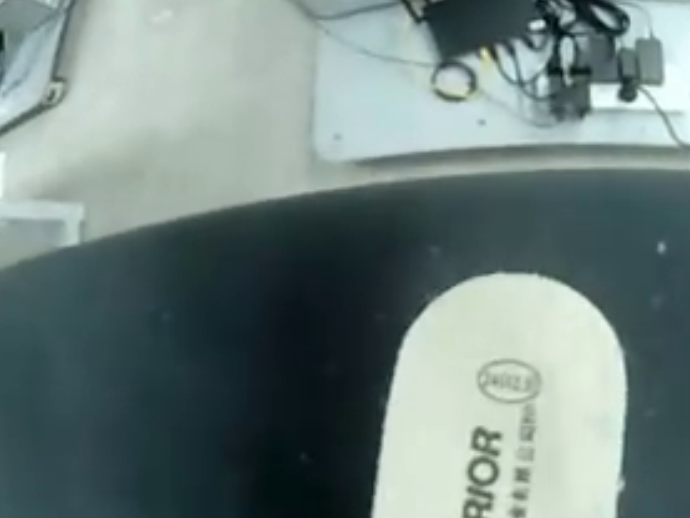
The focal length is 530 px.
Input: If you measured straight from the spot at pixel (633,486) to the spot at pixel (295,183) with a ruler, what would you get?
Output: ~978 mm
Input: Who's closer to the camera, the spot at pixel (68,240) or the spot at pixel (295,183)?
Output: the spot at pixel (295,183)
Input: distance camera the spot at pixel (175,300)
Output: ~338 mm
